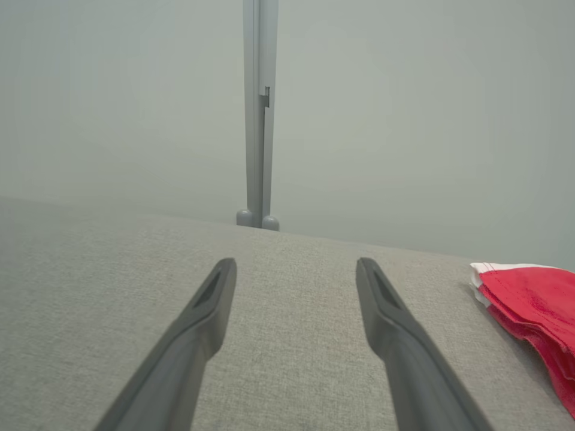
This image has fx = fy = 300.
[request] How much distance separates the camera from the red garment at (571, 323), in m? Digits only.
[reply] 0.188
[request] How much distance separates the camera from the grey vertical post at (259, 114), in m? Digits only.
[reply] 0.616
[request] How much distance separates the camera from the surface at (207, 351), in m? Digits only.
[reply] 0.078
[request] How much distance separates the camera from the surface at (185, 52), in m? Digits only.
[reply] 0.588
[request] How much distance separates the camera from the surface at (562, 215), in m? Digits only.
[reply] 0.550
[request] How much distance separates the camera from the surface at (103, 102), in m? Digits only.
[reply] 0.658
